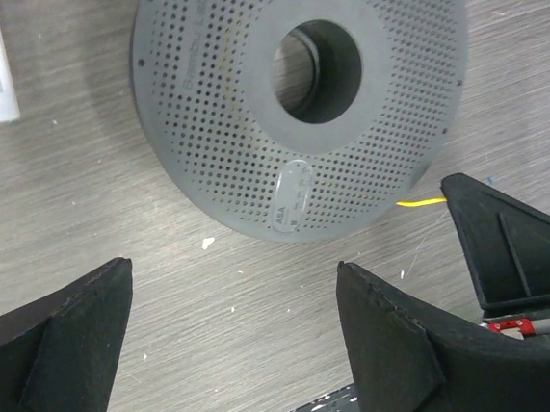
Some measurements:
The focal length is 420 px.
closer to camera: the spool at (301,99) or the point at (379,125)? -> the point at (379,125)
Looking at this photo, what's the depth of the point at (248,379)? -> 35.9 centimetres
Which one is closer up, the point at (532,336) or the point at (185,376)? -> the point at (532,336)
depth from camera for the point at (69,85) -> 24.6 centimetres
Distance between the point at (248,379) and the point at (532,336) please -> 22.4 centimetres
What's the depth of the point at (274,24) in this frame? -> 21.7 centimetres
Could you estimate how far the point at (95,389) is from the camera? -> 10.6 centimetres
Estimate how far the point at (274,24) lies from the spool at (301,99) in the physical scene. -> 9.1 centimetres
